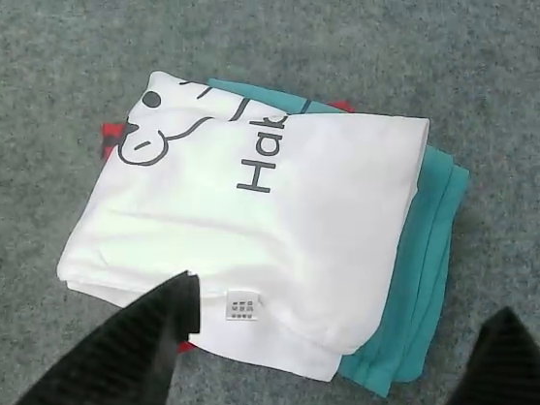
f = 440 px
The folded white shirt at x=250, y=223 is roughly 15.7 cm across.
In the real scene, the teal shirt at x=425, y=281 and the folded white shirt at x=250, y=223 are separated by 10.0 cm, point to point.
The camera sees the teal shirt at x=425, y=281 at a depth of 23.3 cm.
